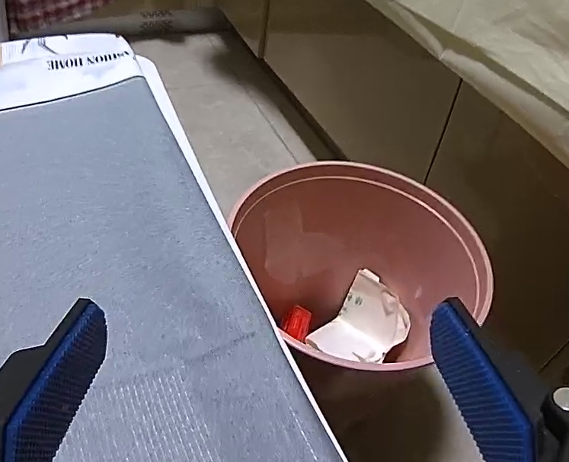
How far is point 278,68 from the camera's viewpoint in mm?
993

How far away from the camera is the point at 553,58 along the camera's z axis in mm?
333

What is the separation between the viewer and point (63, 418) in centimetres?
8.5

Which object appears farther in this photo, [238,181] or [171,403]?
[238,181]

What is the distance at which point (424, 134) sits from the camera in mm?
603

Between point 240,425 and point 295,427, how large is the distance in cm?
3.0

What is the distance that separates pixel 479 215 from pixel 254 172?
491 millimetres

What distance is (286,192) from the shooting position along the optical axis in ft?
1.59

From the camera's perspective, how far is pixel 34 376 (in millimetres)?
78

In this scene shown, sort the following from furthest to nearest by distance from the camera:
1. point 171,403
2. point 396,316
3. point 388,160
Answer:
point 388,160
point 396,316
point 171,403

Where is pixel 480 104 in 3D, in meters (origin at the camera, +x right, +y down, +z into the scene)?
(0.228, -0.141, 0.495)

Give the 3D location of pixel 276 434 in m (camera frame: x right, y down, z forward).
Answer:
(-0.004, 0.113, 0.242)

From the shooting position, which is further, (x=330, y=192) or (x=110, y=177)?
(x=330, y=192)

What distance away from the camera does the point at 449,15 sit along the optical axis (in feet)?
1.40

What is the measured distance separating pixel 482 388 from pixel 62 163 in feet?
1.29

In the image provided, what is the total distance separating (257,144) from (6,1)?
2.603 ft

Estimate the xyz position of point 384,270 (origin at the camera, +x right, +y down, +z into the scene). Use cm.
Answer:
(12.0, 4.9, 55.9)

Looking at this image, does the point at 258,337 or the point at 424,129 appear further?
the point at 424,129

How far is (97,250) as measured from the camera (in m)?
0.32

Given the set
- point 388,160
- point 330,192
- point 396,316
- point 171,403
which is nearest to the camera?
point 171,403

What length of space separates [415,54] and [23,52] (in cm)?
51.2

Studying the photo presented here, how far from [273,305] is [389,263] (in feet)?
0.50

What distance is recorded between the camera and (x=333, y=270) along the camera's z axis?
1.897 ft
